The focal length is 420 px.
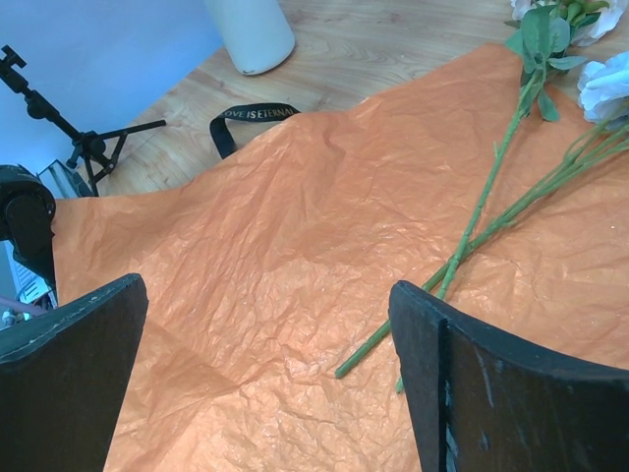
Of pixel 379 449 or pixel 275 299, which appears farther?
pixel 275 299

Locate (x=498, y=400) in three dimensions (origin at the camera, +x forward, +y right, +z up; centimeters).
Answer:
(7.4, 3.1, -2.8)

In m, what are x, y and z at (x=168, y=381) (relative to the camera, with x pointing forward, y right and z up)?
(0.357, -0.127, -0.126)

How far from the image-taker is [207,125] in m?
0.592

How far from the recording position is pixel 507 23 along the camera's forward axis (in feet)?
1.581

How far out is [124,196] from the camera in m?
0.487

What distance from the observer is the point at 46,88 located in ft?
2.101

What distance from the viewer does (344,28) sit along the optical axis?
2.023 feet

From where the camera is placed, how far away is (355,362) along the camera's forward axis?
31.4 cm

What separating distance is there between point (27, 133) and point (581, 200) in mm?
767

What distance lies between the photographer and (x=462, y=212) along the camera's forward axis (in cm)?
36.0

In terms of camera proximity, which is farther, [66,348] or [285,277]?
[285,277]

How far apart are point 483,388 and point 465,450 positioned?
0.058 ft

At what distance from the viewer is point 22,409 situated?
0.076 m

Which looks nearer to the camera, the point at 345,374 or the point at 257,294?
the point at 345,374

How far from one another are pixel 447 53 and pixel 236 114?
0.880 ft

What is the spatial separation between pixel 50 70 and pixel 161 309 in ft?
1.579

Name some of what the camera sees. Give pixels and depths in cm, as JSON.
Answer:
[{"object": "paper", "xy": [263, 226], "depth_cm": 41.9}]
